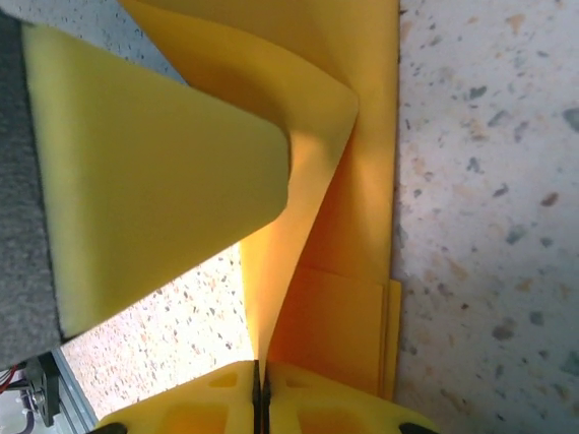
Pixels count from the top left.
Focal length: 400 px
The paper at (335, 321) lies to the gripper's right.
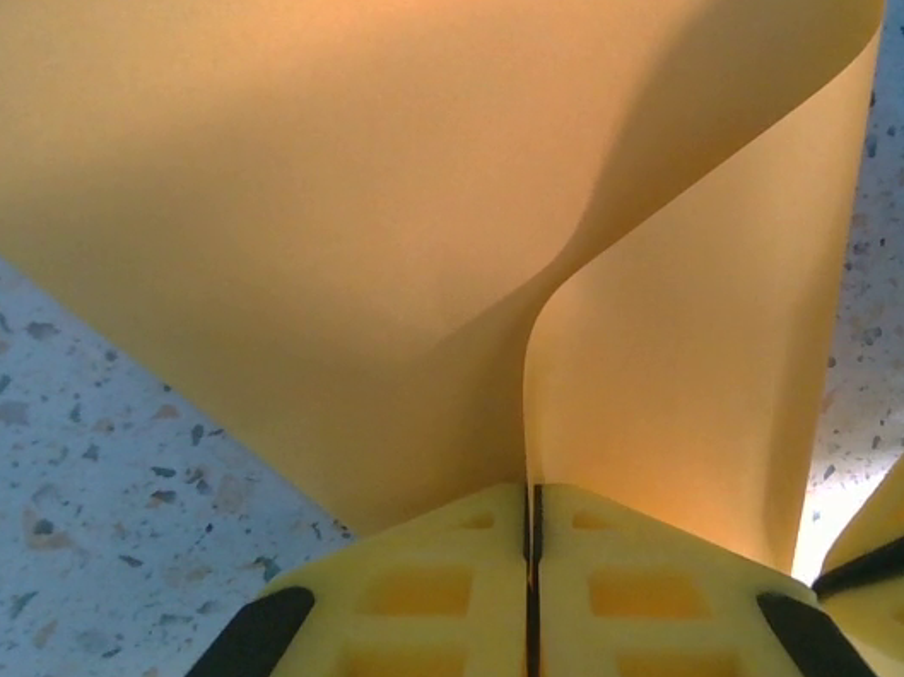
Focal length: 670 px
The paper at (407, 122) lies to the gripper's left.
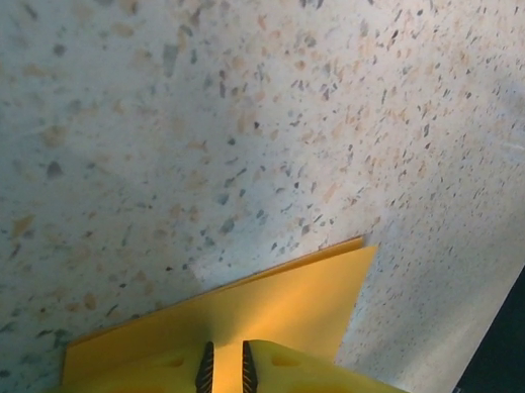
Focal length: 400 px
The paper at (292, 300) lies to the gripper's right.
